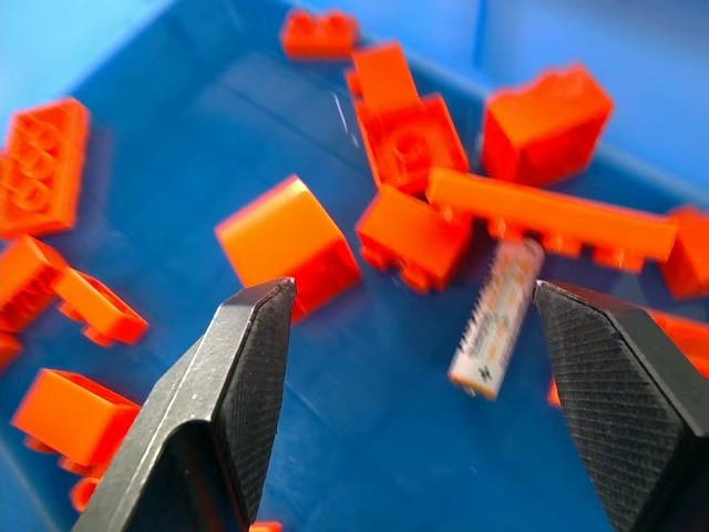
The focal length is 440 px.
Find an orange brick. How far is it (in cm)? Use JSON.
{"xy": [284, 235], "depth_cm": 13.3}
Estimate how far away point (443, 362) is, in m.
0.14
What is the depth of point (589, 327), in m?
0.08
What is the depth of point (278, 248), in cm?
13.1
